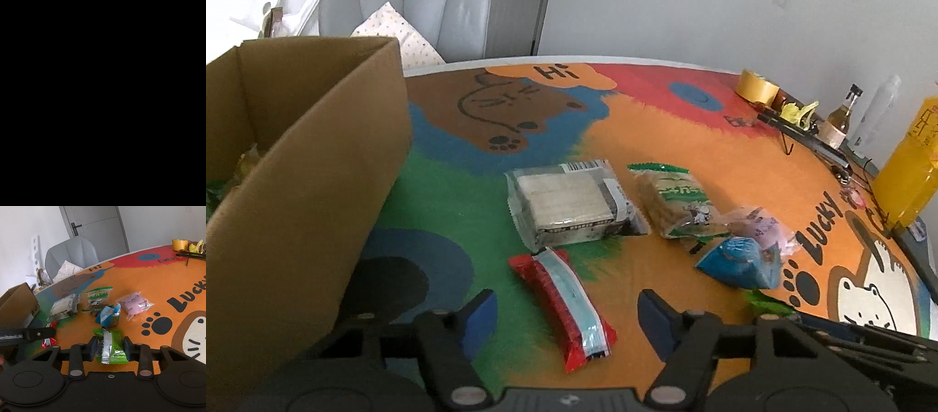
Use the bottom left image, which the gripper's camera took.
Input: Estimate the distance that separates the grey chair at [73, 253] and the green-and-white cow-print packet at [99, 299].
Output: 0.908 meters
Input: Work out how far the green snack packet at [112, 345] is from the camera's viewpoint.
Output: 0.121 meters
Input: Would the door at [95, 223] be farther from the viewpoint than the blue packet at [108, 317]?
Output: Yes
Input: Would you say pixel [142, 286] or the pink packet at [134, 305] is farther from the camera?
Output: Pixel [142, 286]
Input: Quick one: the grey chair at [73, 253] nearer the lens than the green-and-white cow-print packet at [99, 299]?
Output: No
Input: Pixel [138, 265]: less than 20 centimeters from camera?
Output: No
